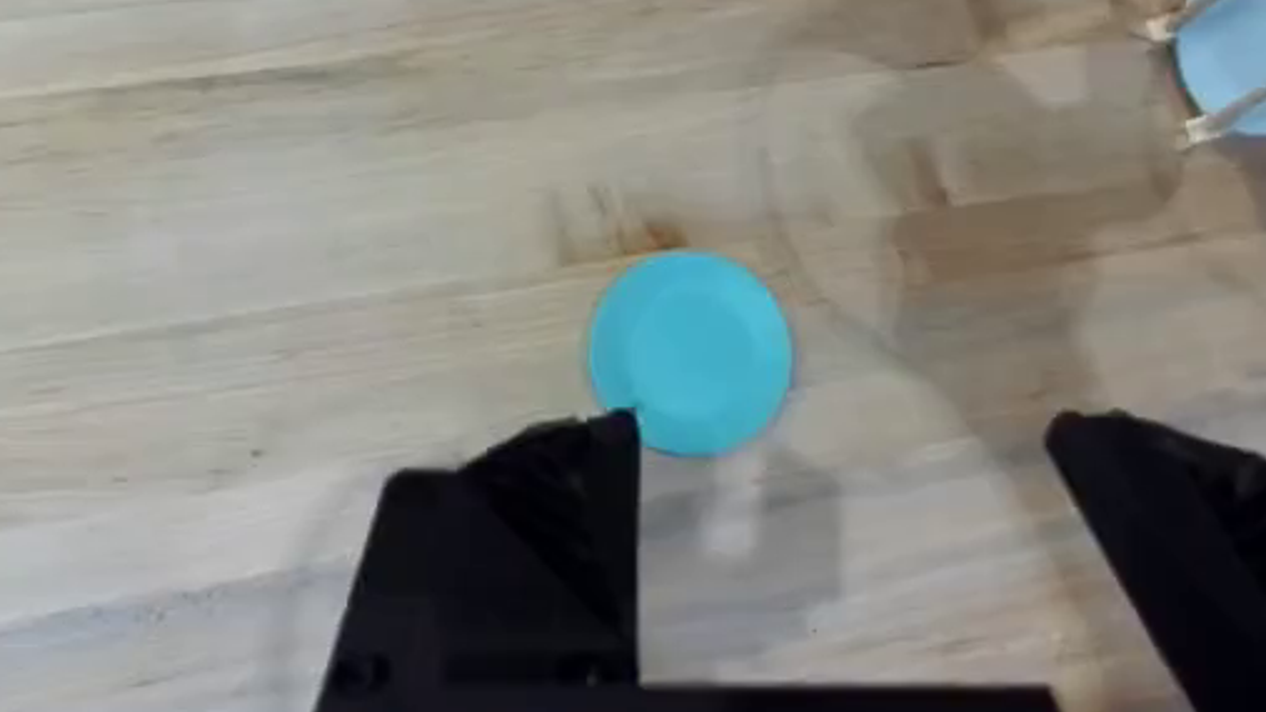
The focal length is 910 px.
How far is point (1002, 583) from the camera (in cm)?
52.0
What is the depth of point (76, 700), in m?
0.456
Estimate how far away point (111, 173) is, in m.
0.494
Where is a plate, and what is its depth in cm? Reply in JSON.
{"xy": [687, 353], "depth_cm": 51.1}
